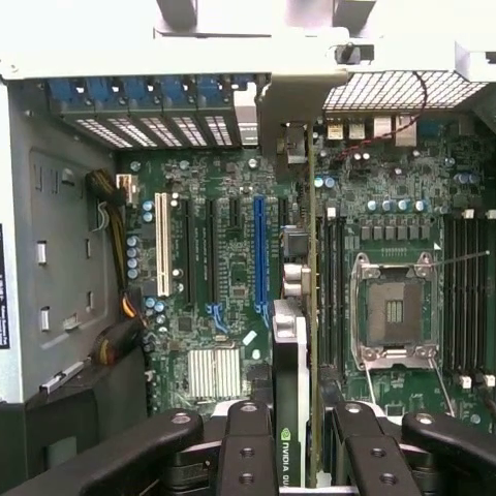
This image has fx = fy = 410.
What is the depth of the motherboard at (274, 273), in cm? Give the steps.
Actual span ≈ 31.4 cm
Opposite edges: (128, 273), (493, 273)
Span in the image = 493 - 128 = 365 px
Depth = focal length · actual span / span in the image = 410 · 31.4 / 365 = 35.3 cm
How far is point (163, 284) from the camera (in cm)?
33.9
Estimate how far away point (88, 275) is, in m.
0.29
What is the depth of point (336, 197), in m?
0.35
